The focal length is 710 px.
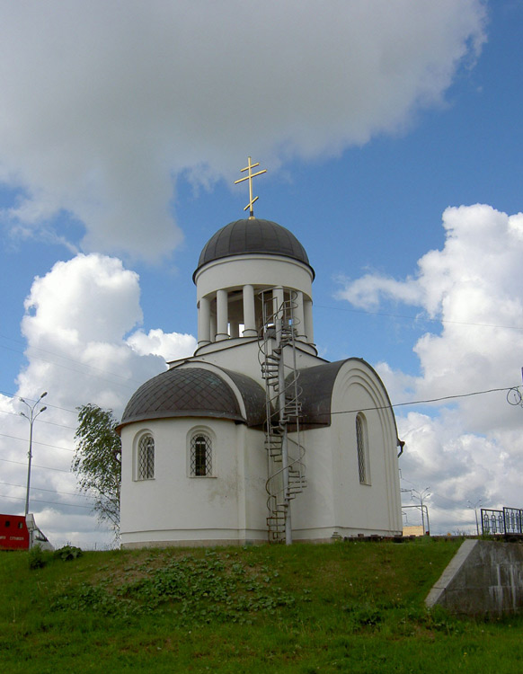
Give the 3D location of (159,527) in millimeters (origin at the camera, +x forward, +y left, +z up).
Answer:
(16922, 2447, -4581)

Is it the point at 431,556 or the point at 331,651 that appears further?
the point at 431,556

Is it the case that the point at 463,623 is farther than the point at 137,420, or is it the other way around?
the point at 137,420

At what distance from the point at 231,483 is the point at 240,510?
71 centimetres

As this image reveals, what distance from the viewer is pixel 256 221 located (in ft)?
75.4

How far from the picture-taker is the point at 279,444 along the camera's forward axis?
60.3 feet

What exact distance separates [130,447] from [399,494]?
841 centimetres

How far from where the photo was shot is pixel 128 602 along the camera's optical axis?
12641 mm

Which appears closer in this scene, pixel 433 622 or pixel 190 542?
pixel 433 622

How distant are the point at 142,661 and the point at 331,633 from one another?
2.98 m

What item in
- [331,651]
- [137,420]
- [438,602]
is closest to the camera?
[331,651]

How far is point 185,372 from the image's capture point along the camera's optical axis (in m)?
18.6

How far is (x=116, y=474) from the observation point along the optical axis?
28891 millimetres

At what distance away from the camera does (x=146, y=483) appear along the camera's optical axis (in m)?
17.3

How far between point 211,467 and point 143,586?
14.9ft

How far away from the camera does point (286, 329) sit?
1888cm

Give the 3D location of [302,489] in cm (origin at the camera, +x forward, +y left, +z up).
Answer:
(1794, -104, -387)

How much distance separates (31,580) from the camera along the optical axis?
14.2m

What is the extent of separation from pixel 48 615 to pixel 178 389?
664 centimetres

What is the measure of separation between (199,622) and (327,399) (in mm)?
7728

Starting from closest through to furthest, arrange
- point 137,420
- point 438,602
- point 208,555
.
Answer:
point 438,602 → point 208,555 → point 137,420

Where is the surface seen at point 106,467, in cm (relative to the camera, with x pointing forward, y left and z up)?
(2912, 640, -540)

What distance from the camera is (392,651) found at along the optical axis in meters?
10.2
